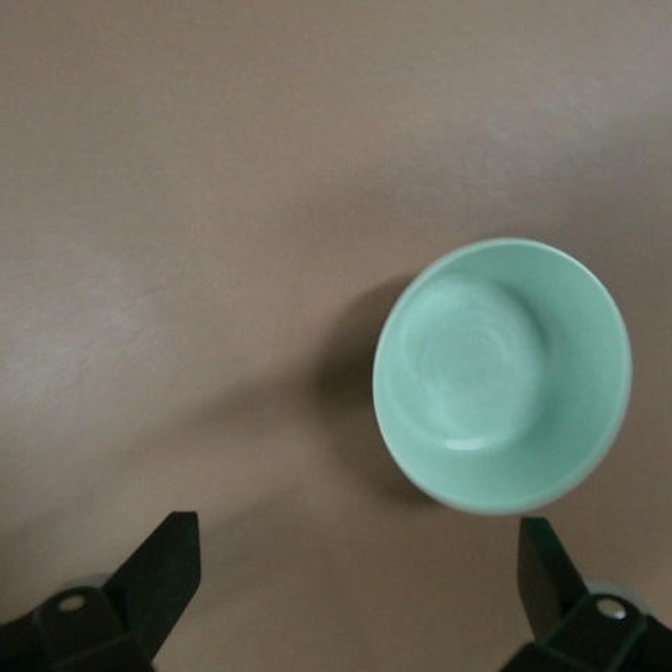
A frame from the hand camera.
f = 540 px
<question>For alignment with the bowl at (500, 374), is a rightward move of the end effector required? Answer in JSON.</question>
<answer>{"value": true}</answer>
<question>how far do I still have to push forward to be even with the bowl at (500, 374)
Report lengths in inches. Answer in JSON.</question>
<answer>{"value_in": 4.8}</answer>
